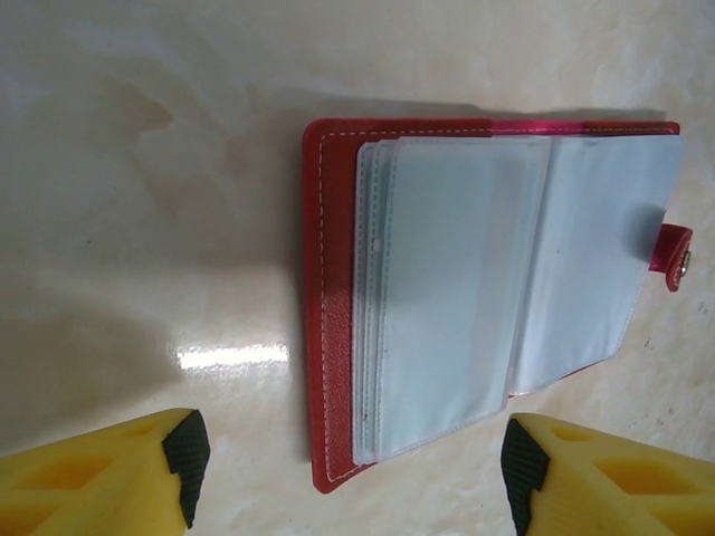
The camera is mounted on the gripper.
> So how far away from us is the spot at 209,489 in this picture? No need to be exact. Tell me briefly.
From the lens, the spot at 209,489 is about 12 centimeters away.
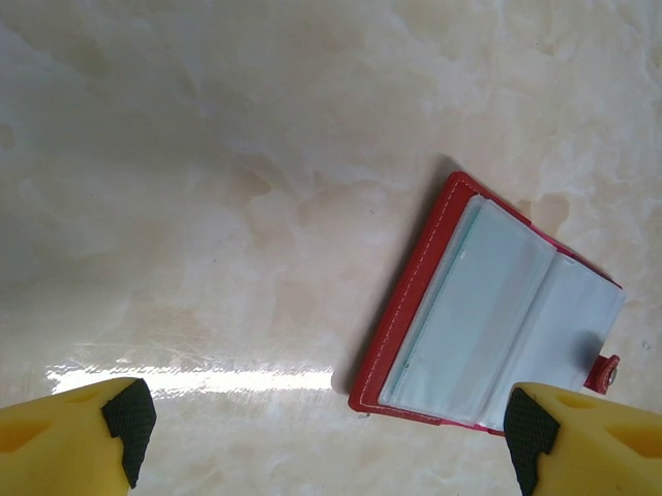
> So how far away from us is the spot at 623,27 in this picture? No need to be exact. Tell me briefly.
From the lens, the spot at 623,27 is about 20 centimeters away.
